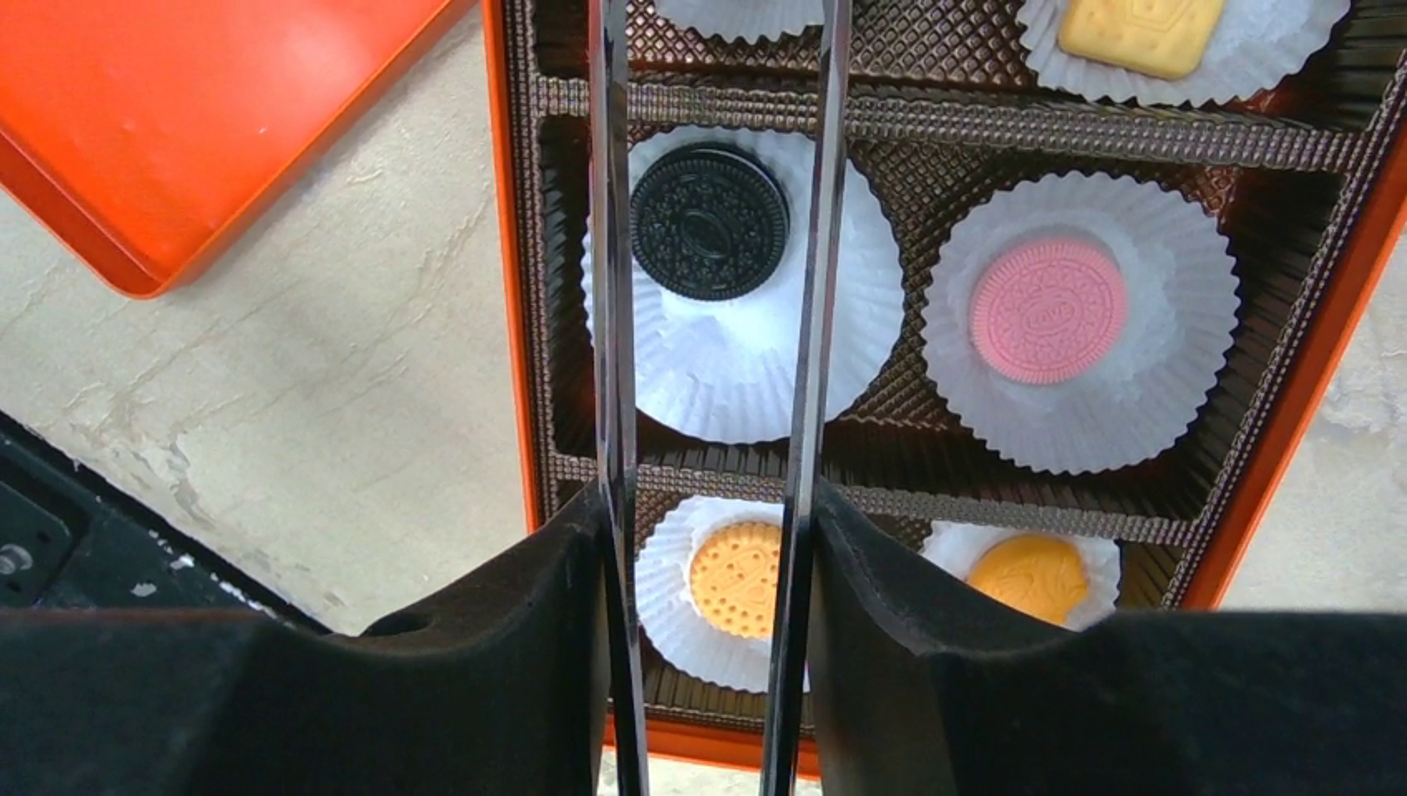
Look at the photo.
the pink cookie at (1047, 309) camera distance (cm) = 21
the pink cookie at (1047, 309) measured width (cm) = 5
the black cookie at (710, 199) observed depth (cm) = 20
